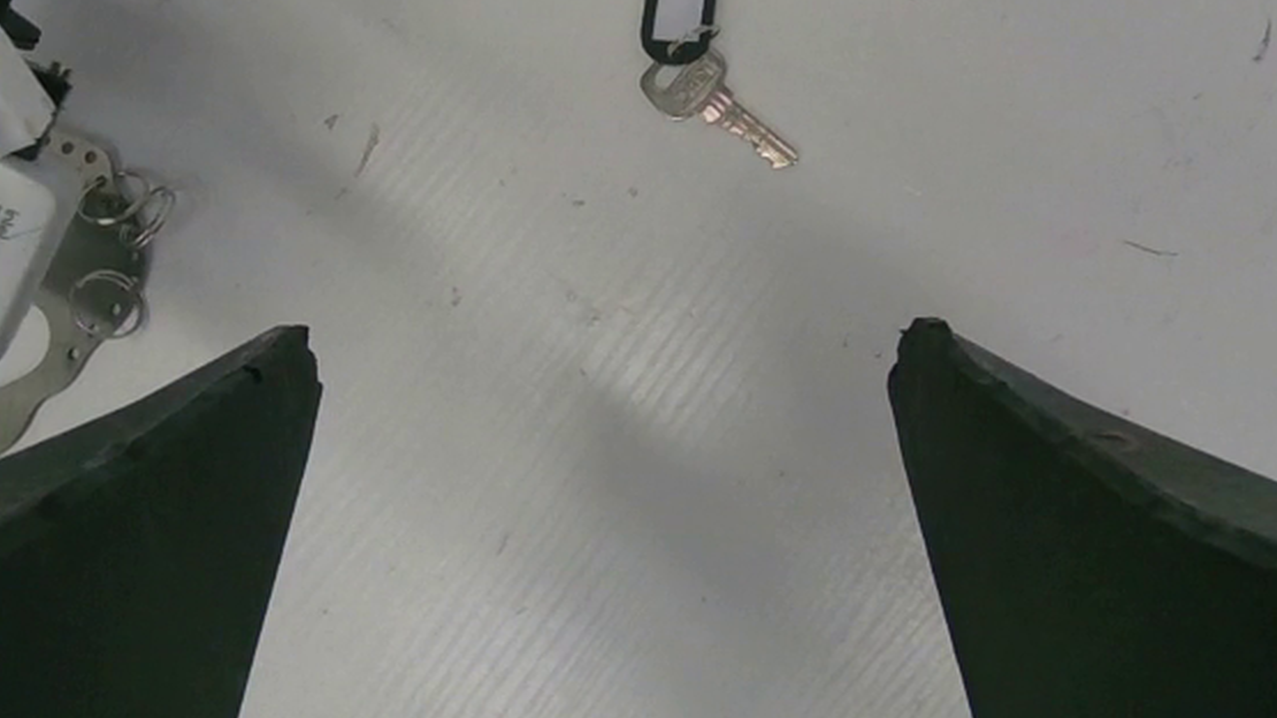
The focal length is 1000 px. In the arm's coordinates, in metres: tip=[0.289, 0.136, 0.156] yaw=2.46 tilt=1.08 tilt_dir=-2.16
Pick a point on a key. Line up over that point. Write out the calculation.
Key: pixel (693, 95)
Going straight down, the gripper lands at: (688, 385)
Error right in the picture ≈ 0.003 m
Error up in the picture ≈ 0.086 m
Picture right, in the arm's axes = (cos(yaw), sin(yaw)) = (cos(2.46), sin(2.46)) = (-0.777, 0.630)
Picture up, in the arm's axes = (-sin(yaw), cos(yaw)) = (-0.630, -0.777)
Move = error right × picture right + error up × picture up = 0.003 × (-0.777, 0.630) + 0.086 × (-0.630, -0.777) = (-0.057, -0.065) m
Goal = tip + move = (0.289, 0.136) + (-0.057, -0.065) = (0.232, 0.071) m
Distance to move = √((-0.057)² + (-0.065)²) = 0.086 m
Lined up before the move (within 0.02 m)? 0.086 ≥ 0.02, so no
